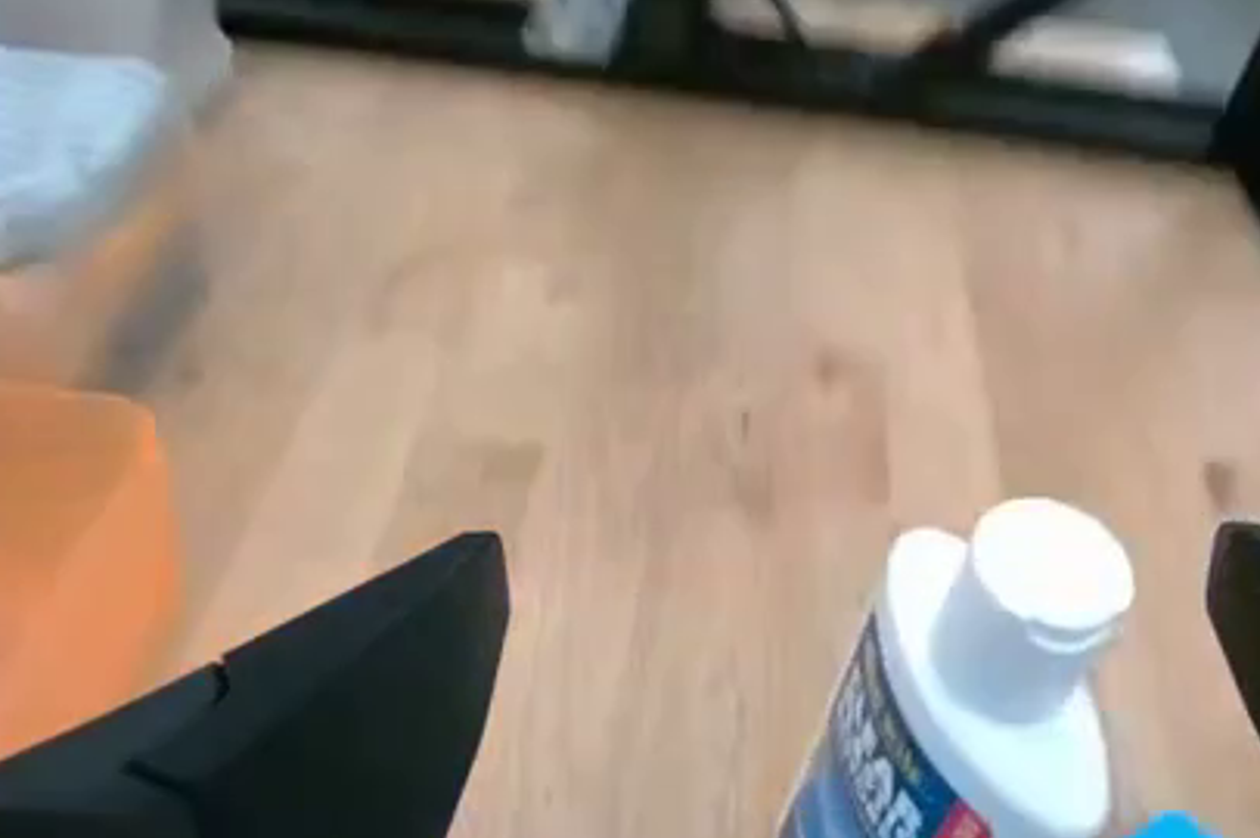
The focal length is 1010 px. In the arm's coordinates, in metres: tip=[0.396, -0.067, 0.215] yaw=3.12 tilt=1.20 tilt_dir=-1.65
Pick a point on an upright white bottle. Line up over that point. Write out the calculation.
Upright white bottle: pixel (979, 718)
Spot straight below the gripper: below the picture
Gap right in the picture ≈ 0.038 m
Gap up in the picture ≈ 0.022 m
Picture right, in the arm's axes = (cos(yaw), sin(yaw)) = (cos(3.12), sin(3.12)) = (-1.000, 0.022)
Picture up, in the arm's axes = (-sin(yaw), cos(yaw)) = (-0.022, -1.000)
Move = gap right · picture right + gap up · picture up = 0.038 · (-1.000, 0.022) + 0.022 · (-0.022, -1.000) = (-0.038, -0.021) m
Target = tip + move = (0.396, -0.067) + (-0.038, -0.021) = (0.358, -0.088) m
Distance to move = √((-0.038)² + (-0.021)²) = 0.043 m
Lined up before moving (within 0.02 m)? 0.043 ≥ 0.02, so no
